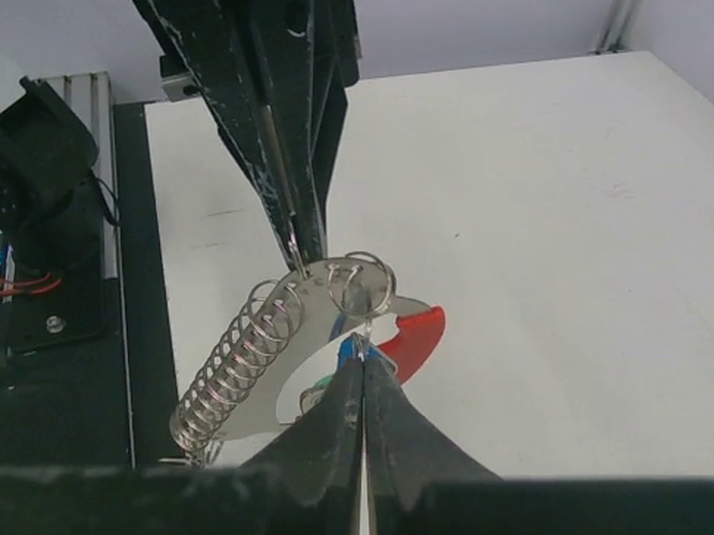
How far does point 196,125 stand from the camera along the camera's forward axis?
2.161 feet

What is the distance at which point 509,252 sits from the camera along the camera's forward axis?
0.541m

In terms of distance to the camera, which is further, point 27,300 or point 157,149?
point 157,149

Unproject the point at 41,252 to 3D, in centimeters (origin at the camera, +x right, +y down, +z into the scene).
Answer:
(-25.4, -1.2, 46.6)

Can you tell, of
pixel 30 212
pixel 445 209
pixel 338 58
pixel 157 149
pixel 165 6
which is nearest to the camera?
pixel 165 6

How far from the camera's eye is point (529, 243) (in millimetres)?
550

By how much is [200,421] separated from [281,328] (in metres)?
0.067

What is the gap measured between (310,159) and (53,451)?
0.316 meters

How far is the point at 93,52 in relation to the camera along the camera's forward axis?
70.1 cm

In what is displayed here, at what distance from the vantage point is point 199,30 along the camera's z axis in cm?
16.9

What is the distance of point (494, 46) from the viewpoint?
2.802 ft

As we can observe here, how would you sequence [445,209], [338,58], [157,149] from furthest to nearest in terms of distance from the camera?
[157,149]
[445,209]
[338,58]

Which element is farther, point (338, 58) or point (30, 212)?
point (30, 212)

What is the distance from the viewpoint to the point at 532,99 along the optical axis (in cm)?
73.3

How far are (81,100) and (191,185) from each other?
0.690ft

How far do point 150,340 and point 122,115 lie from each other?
332 mm

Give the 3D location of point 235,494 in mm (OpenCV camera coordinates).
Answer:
(-7, 13, 32)

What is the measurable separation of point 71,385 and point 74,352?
3.1 centimetres

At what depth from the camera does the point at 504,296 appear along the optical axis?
1.650ft

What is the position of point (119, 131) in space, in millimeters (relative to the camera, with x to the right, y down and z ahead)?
(-263, -150, 651)

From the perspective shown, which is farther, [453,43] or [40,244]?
[453,43]

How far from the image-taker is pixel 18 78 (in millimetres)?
401

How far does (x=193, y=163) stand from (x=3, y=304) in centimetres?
23.0
